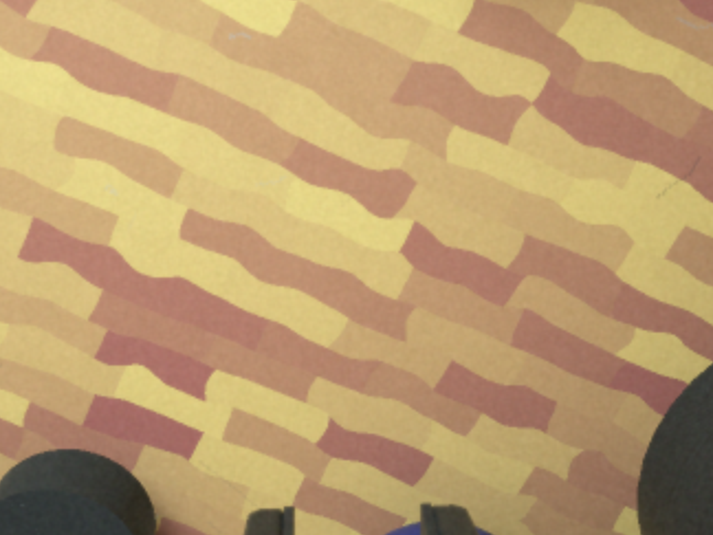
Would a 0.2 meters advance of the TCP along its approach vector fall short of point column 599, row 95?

no

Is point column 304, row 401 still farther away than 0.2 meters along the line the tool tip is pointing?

no

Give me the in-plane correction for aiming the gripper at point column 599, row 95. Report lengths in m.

0.060 meters to the right, 0.058 meters up

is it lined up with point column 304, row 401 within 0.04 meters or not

yes

